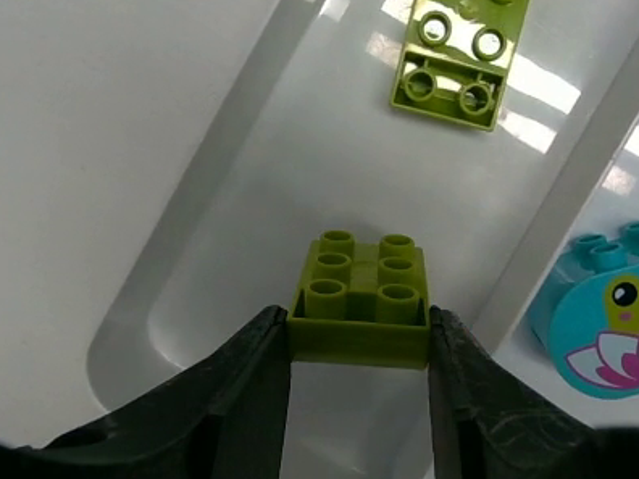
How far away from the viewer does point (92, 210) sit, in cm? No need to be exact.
22

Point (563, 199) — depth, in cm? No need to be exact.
19

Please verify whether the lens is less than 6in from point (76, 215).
no

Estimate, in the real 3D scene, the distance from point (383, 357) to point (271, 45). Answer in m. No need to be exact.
0.11

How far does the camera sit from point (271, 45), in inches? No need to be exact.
8

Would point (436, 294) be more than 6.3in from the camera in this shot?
yes

